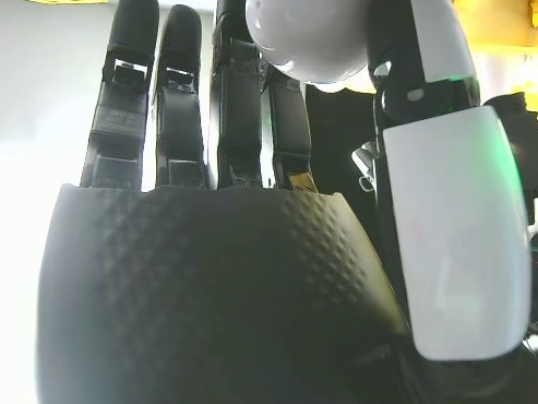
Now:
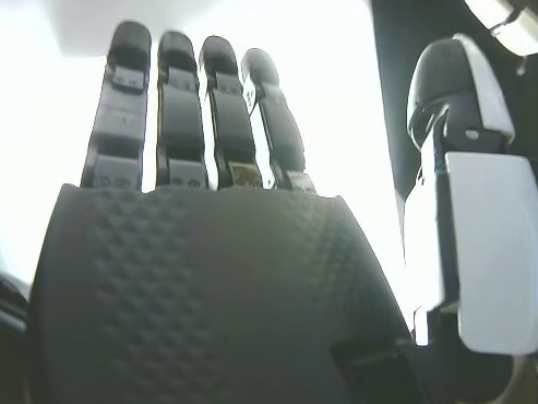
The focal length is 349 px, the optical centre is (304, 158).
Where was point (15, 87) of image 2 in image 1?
out of view
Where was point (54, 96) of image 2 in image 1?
out of view
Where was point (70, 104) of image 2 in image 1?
out of view
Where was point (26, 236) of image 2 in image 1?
out of view
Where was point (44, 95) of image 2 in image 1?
out of view
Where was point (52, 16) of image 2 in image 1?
out of view
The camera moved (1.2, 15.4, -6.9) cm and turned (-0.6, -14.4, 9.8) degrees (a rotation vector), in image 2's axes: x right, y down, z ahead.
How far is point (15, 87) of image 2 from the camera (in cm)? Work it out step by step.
In image 1: out of view, so can't triangulate
Estimated depth ≈ 35.0 cm
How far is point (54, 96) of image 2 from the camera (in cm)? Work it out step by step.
In image 1: out of view, so can't triangulate
Estimated depth ≈ 36.3 cm
